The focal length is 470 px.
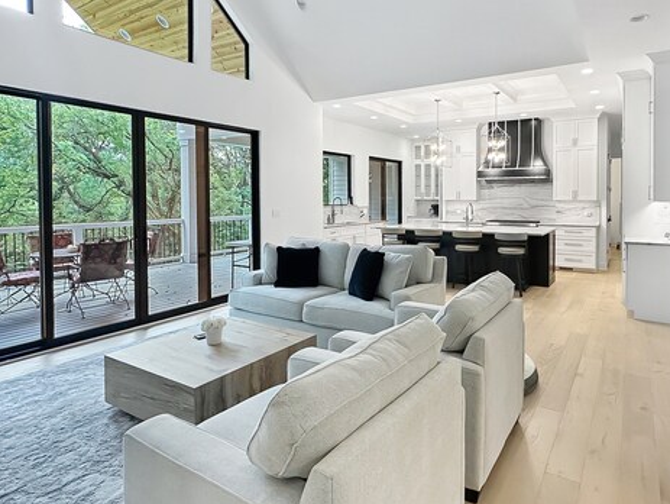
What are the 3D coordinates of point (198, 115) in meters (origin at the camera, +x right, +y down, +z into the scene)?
(-1.53, -1.56, 5.53)

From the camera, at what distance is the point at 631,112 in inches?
210

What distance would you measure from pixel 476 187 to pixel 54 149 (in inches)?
298

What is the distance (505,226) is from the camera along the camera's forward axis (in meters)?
8.35

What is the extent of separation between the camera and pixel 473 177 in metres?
9.58

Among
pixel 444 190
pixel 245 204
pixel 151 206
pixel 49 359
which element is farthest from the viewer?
pixel 444 190

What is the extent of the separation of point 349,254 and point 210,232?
2147 millimetres

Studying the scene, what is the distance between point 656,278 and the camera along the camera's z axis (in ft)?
15.3

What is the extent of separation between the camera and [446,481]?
5.05 ft

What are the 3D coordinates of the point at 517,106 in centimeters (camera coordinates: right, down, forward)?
(329, -261, 810)

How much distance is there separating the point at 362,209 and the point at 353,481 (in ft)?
28.9

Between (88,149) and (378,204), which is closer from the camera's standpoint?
(88,149)

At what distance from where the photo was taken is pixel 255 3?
19.4 feet

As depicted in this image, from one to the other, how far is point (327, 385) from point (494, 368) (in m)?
1.15

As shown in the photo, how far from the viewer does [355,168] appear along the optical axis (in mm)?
9620

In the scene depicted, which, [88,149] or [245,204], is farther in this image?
[245,204]

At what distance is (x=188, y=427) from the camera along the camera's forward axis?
4.81 ft

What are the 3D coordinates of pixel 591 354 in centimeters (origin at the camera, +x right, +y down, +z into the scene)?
(218, 87, 376)

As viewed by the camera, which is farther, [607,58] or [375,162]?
[375,162]

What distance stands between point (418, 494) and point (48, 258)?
406 centimetres

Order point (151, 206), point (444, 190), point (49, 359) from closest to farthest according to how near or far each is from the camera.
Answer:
1. point (49, 359)
2. point (151, 206)
3. point (444, 190)

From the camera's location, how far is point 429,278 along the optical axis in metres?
4.30

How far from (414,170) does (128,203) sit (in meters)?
7.56
